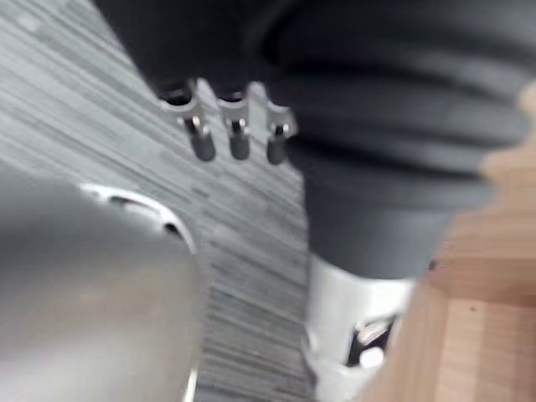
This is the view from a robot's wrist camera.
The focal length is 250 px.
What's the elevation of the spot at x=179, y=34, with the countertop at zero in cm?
Its height is 57.9 centimeters.
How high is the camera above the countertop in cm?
It's 63.0 centimeters up.
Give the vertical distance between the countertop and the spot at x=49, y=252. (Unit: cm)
Its height is 52.5 centimeters.
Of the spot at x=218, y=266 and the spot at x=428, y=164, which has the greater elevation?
It's the spot at x=428, y=164.
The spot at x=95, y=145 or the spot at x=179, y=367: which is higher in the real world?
It's the spot at x=179, y=367.
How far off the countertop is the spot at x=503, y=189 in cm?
Its height is 42.6 centimeters.
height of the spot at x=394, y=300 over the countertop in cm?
It's 55.0 centimeters up.
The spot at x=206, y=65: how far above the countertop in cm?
Its height is 57.7 centimeters.
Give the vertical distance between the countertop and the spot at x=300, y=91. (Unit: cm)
Its height is 59.1 centimeters.
